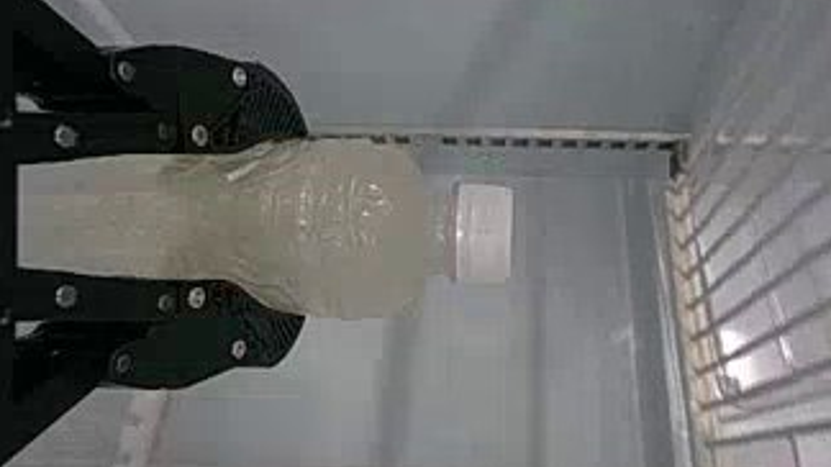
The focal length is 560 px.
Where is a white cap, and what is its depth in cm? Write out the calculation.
Position in the image: (483, 201)
Endpoints: (483, 283), (486, 186)
Apparent span = sqrt((486 - 483)^2 + (283 - 186)^2) = 97 px
True span ≈ 2.8 cm
Distance from the camera = focal length * true span / apparent span = 560 * 2.8 / 97 = 16.2 cm
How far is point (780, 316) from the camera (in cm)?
19.9
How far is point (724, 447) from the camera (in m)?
0.243
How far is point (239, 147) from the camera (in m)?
0.147
